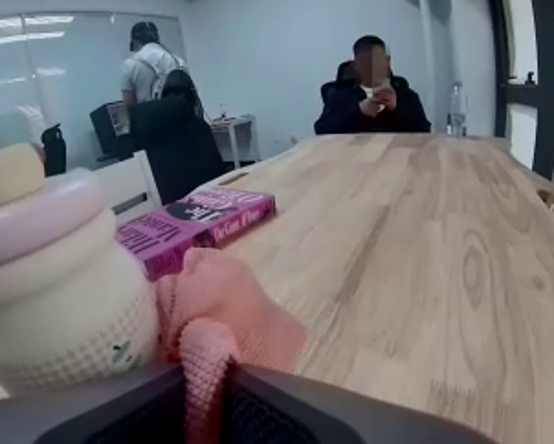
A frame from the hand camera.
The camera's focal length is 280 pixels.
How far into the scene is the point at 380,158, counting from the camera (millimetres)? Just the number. 741
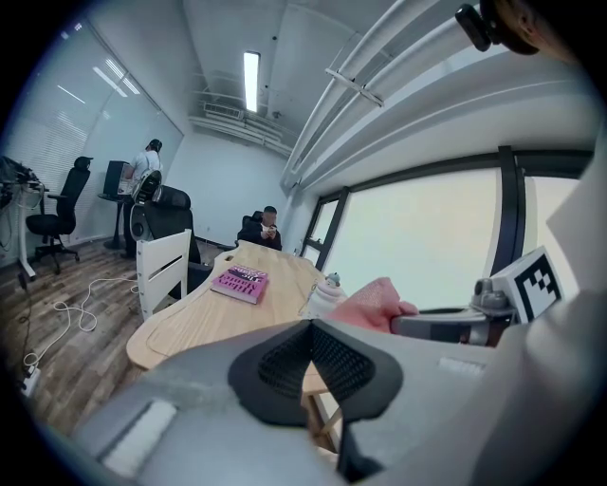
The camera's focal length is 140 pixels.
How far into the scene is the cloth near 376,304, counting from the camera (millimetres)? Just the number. 155
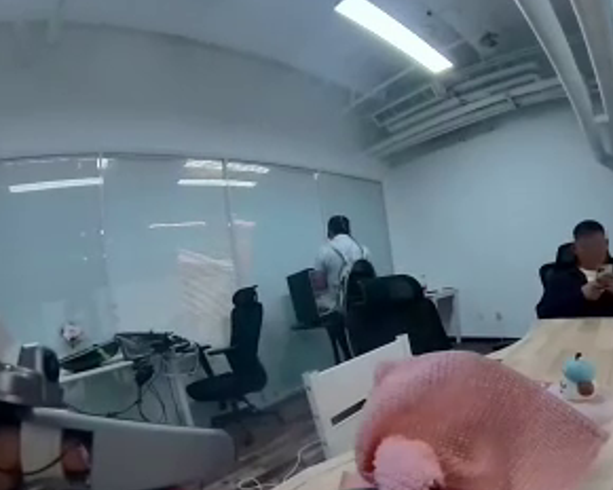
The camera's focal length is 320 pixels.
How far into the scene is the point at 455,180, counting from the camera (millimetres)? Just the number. 3696
